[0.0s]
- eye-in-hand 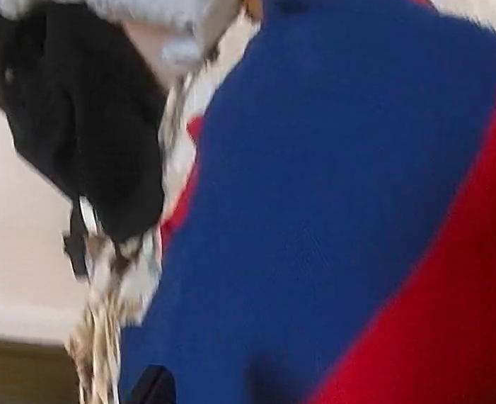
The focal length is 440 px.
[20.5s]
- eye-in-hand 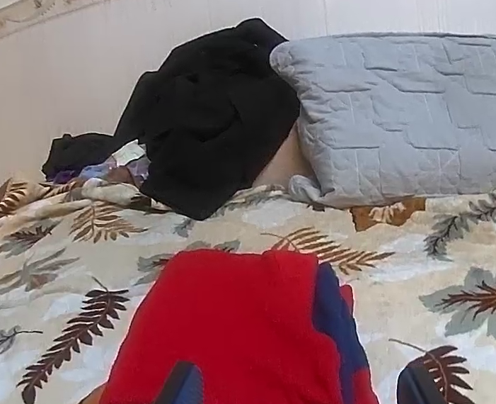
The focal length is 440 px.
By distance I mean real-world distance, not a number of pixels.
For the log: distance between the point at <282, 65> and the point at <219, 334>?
601 mm

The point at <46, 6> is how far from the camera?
1125 mm

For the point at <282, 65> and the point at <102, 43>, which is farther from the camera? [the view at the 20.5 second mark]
the point at <102, 43>

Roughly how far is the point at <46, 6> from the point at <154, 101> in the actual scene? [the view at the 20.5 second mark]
553 mm

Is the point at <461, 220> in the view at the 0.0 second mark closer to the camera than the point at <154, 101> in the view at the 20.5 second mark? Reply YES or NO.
YES

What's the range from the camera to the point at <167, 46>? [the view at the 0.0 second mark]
404 mm

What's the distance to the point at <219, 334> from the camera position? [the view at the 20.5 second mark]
346 mm

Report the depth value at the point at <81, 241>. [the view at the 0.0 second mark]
905 mm

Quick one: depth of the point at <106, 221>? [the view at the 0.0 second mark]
584 mm

